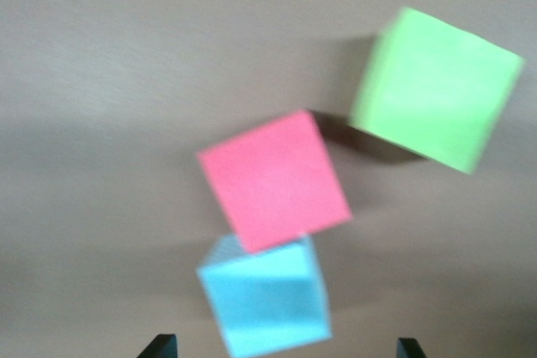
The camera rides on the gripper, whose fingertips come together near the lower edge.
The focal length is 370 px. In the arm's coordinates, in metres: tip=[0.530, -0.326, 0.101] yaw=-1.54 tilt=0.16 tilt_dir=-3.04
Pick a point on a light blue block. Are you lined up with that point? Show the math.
Light blue block: pixel (270, 299)
Where the gripper would land: (291, 303)
Offset right in the picture ~ -0.012 m
Offset up in the picture ~ 0.003 m
Picture right, in the arm's axes = (cos(yaw), sin(yaw)) = (cos(-1.54), sin(-1.54)) = (0.031, -1.000)
Picture up, in the arm's axes = (-sin(yaw), cos(yaw)) = (1.000, 0.031)
Move = offset right * picture right + offset up * picture up = -0.012 * (0.031, -1.000) + 0.003 * (1.000, 0.031) = (0.003, 0.012) m
Goal = tip + move = (0.530, -0.326) + (0.003, 0.012) = (0.533, -0.314) m
Distance to move = sqrt(0.003**2 + 0.012**2) = 0.012 m
Lined up (within 0.02 m)? 0.012 < 0.02, so yes
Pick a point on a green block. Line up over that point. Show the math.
Green block: pixel (435, 88)
Where the gripper would land: (291, 303)
Offset right in the picture ~ 0.074 m
Offset up in the picture ~ 0.116 m
Picture right, in the arm's axes = (cos(yaw), sin(yaw)) = (cos(-1.54), sin(-1.54)) = (0.031, -1.000)
Picture up, in the arm's axes = (-sin(yaw), cos(yaw)) = (1.000, 0.031)
Move = offset right * picture right + offset up * picture up = 0.074 * (0.031, -1.000) + 0.116 * (1.000, 0.031) = (0.118, -0.070) m
Goal = tip + move = (0.530, -0.326) + (0.118, -0.070) = (0.648, -0.396) m
Distance to move = sqrt(0.118**2 + (-0.070)**2) = 0.137 m
Lined up before moving (within 0.02 m)? 0.137 >= 0.02, so no
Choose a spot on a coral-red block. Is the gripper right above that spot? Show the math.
Coral-red block: pixel (274, 178)
Where the gripper would land: (291, 303)
Offset right in the picture ~ -0.006 m
Offset up in the picture ~ 0.072 m
Picture right, in the arm's axes = (cos(yaw), sin(yaw)) = (cos(-1.54), sin(-1.54)) = (0.031, -1.000)
Picture up, in the arm's axes = (-sin(yaw), cos(yaw)) = (1.000, 0.031)
Move = offset right * picture right + offset up * picture up = -0.006 * (0.031, -1.000) + 0.072 * (1.000, 0.031) = (0.072, 0.008) m
Goal = tip + move = (0.530, -0.326) + (0.072, 0.008) = (0.602, -0.318) m
Distance to move = sqrt(0.072**2 + 0.008**2) = 0.072 m
Lined up (within 0.02 m)? 0.072 >= 0.02, so no
